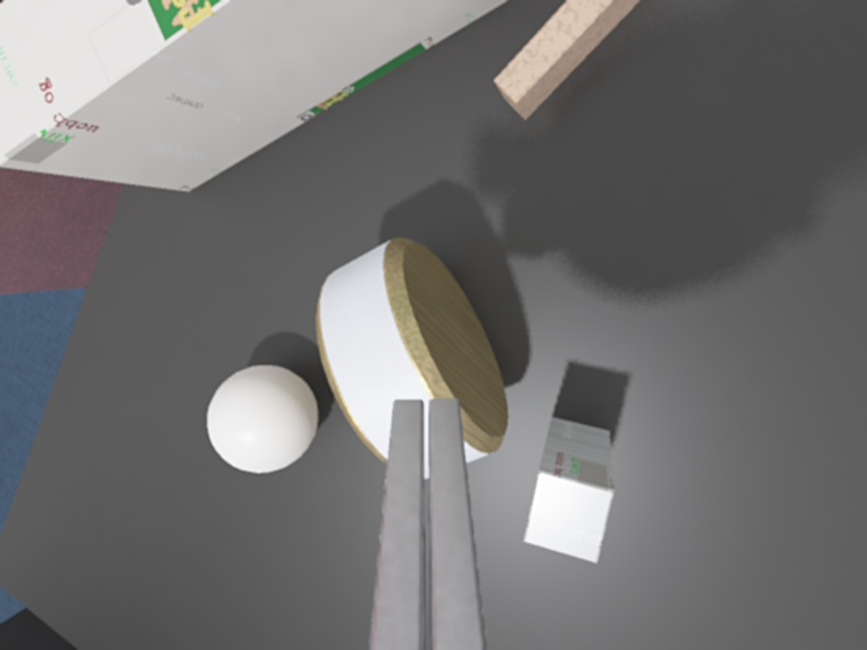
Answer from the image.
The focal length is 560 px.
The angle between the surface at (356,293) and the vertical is 48°.
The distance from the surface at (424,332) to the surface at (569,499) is 7.3cm.
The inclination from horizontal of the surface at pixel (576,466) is 90°.
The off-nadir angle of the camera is 18°.
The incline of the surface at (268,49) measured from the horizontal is 90°.
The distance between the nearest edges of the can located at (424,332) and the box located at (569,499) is 1.5cm.
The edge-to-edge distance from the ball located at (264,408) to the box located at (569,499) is 10.0cm.
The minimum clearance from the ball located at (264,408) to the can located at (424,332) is 4.6cm.
